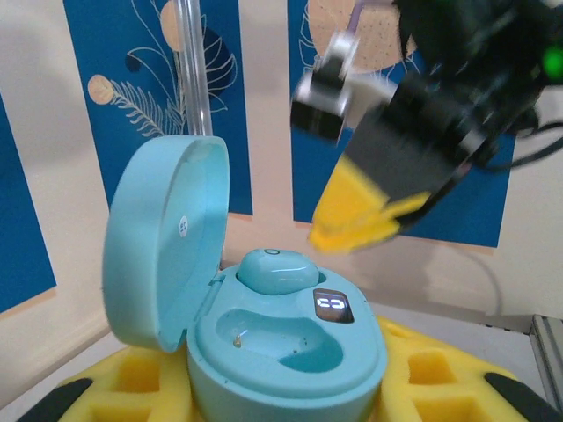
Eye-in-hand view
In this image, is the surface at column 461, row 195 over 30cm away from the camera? yes
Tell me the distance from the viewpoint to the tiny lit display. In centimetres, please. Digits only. 7.8
